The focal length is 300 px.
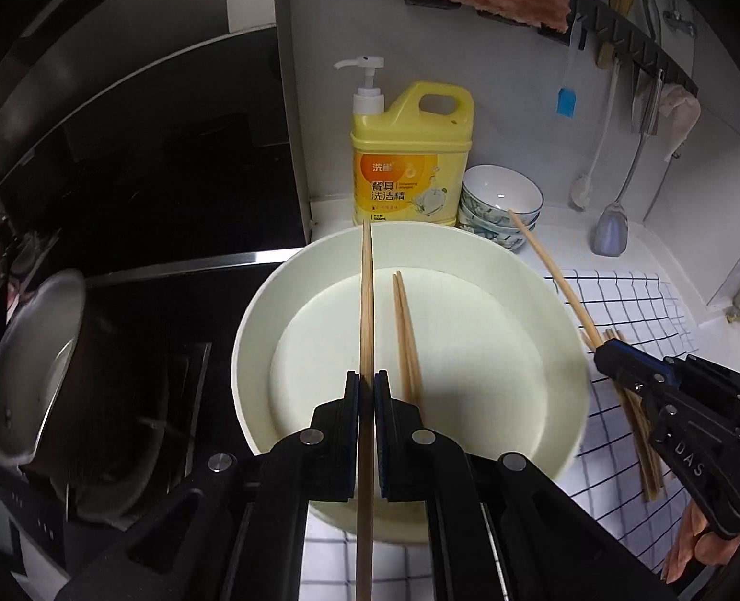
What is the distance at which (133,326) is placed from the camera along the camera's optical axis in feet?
1.032

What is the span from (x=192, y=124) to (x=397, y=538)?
0.404 m

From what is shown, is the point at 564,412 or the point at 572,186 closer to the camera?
the point at 564,412

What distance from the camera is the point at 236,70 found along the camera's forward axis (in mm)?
203

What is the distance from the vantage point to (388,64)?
0.911 feet

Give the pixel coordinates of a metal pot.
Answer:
[36, 369]

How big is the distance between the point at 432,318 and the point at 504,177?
24.5 cm

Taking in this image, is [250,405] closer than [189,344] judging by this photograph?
Yes

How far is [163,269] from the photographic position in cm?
37.6

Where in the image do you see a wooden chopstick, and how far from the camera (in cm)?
[366,311], 15.6 cm

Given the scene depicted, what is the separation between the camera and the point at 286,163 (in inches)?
11.65

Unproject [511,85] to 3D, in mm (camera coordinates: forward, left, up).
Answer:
(291, -196, 300)

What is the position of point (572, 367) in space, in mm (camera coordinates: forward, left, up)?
(207, -177, -57)

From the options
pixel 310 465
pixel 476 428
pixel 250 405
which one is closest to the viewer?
pixel 310 465

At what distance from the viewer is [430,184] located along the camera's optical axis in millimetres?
322

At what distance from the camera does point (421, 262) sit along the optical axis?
1.088ft

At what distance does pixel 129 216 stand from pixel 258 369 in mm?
315

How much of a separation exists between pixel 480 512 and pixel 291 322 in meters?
0.261

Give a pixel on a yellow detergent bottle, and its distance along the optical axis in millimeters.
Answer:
(412, 163), 298 millimeters

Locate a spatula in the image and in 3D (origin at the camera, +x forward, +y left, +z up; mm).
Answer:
[611, 230], at (367, -413, 122)

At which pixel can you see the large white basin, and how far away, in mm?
(549, 292), 248 mm

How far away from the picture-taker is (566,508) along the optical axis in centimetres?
4.4
